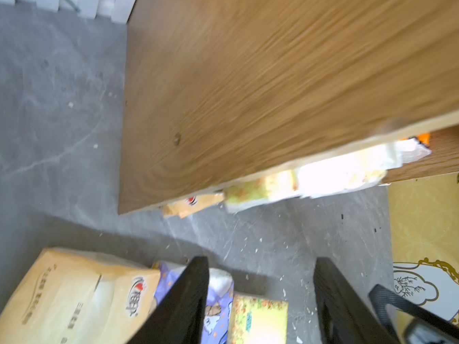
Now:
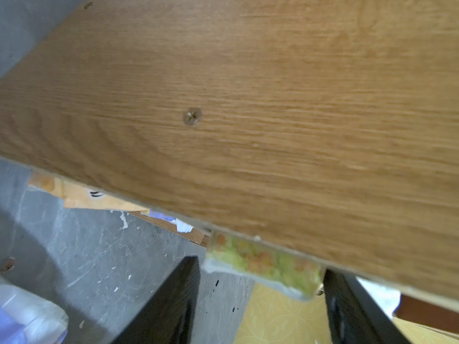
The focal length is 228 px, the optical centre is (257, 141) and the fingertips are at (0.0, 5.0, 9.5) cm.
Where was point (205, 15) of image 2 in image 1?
[162, 67]
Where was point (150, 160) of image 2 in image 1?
[173, 175]
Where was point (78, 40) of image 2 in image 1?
[131, 128]
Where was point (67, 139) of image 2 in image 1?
[148, 186]
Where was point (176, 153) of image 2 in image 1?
[178, 164]
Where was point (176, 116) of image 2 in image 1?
[172, 144]
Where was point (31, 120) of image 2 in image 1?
[135, 186]
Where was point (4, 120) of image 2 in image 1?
[129, 193]
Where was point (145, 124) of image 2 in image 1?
[165, 158]
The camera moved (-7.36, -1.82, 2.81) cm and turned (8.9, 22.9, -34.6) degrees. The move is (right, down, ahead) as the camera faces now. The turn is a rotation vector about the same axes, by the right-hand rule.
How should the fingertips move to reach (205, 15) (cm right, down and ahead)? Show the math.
Match in image 1: (162, 67)
Lens distortion: small
Corrected for the turn = (162, 67) rotated by (-8.9, -22.9, 34.6) degrees = (111, 14)
Shift in x = 111 - 205 = -94 px
Pixels from centre = 111 - 257 = -146 px
Depth = (focal length · move right - pixels from centre · move ahead) / shift = (228 · (-7.36) - (-146) · 2.81) / (-94) = (-1678.08 - (-410.26)) / (-94) = -1267.82 / (-94) = 13.5 cm
Right of the camera ≈ -3.1 cm
Down from the camera ≈ -7.0 cm
Offset = (right, down, depth) - fingertips = (-3.1, -7.0, 13.5) - (0.0, 5.0, 9.5) = (-3.1, -12.0, 4.0) cm
Between the fingers? no
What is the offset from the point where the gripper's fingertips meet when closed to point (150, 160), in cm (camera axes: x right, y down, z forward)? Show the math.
Match in image 1: (173, 175)
Lens distortion: small
Corrected for the turn = (173, 175) rotated by (-8.9, -22.9, 34.6) degrees = (27, 121)
Shift in x = 27 - 150 = -123 px
Pixels from centre = 27 - 257 = -230 px
Depth = (focal length · move right - pixels from centre · move ahead) / shift = (228 · (-7.36) - (-230) · 2.81) / (-123) = (-1678.08 - (-646.3)) / (-123) = -1031.78 / (-123) = 8.4 cm
Right of the camera = (x - centre x) · depth / focal length = (150 - 257) · 8.4 / 228 = -3.9 cm
Down from the camera = (y - centre y) · depth / focal length = (160 - 141) · 8.4 / 228 = 0.7 cm
Offset = (right, down, depth) - fingertips = (-3.9, 0.7, 8.4) - (0.0, 5.0, 9.5) = (-3.9, -4.3, -1.1) cm
Between the fingers? no
